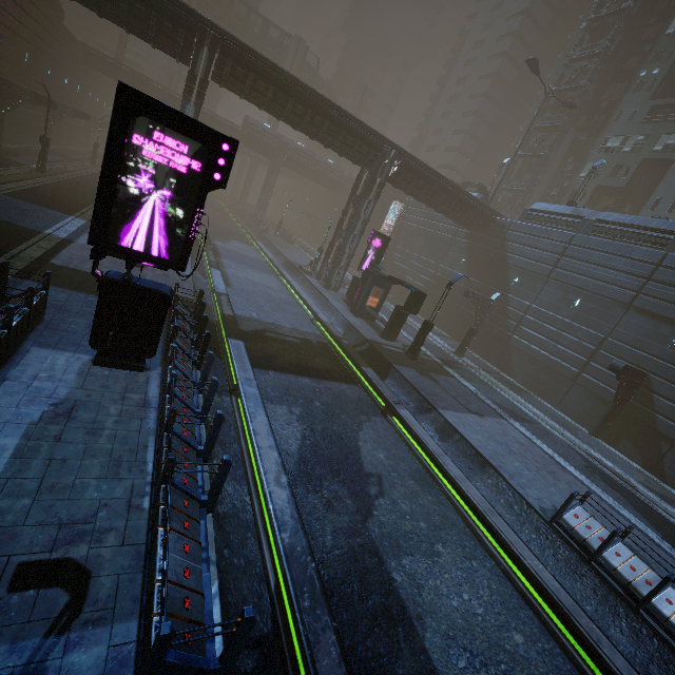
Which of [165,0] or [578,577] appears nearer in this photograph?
[578,577]

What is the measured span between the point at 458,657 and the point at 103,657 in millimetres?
6317

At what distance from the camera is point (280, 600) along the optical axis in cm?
602

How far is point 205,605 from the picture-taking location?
4555 mm

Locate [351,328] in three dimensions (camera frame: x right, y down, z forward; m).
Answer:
(0.93, -0.59, 22.03)

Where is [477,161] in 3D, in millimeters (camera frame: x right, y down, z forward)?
(26189, -32910, 63250)

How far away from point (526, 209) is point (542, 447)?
22972 mm

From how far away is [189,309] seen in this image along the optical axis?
12508mm

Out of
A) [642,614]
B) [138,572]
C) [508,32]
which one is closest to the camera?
[138,572]

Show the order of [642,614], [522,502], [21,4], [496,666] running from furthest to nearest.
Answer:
1. [21,4]
2. [522,502]
3. [642,614]
4. [496,666]

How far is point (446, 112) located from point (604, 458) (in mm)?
68112

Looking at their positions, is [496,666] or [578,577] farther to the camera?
[578,577]

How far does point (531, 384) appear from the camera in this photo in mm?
26281

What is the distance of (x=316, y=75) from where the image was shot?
62.1 meters

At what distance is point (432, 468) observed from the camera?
12039 millimetres

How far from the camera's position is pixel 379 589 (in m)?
7.24

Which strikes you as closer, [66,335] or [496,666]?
[496,666]

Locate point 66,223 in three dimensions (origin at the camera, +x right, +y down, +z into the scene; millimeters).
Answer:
(-13564, -5738, 16922)

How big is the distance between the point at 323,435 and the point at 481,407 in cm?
1007

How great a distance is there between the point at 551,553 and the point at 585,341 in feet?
61.3

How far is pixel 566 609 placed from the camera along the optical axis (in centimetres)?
793

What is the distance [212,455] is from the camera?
7.91 metres

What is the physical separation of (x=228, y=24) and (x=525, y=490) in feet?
245
